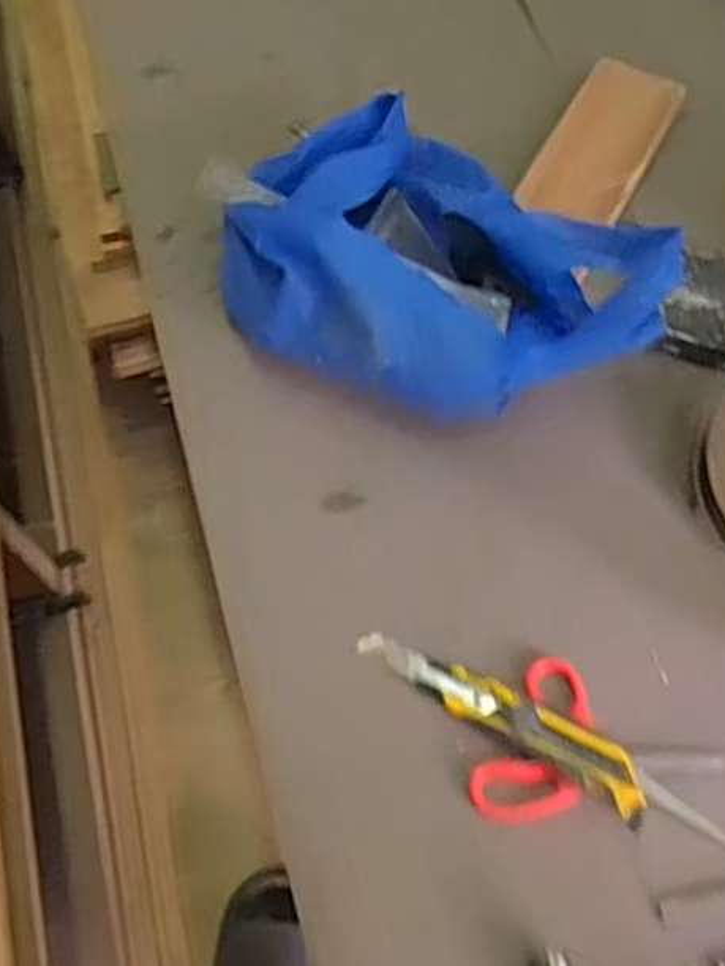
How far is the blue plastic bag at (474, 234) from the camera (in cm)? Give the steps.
Endpoints: (256, 164), (646, 348)
Actual size ≈ 33.1 cm
Size in pixels = √((646 - 256)² + (348 - 164)²) = 431 px
Focal length ≈ 980 px
Distance = focal length × actual size / size in pixels = 980 × 33.1 / 431 = 75.3 cm
